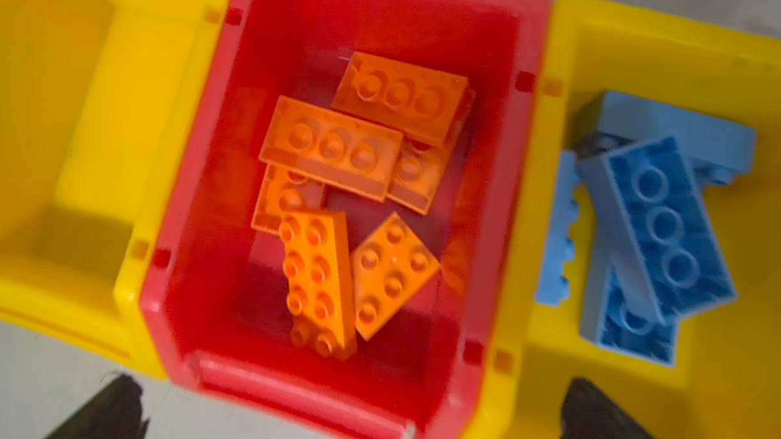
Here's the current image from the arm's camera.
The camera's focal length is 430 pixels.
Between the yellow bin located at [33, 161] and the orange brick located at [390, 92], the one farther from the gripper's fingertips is the yellow bin.
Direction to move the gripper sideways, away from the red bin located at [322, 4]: right.
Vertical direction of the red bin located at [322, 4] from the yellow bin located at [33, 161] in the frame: up
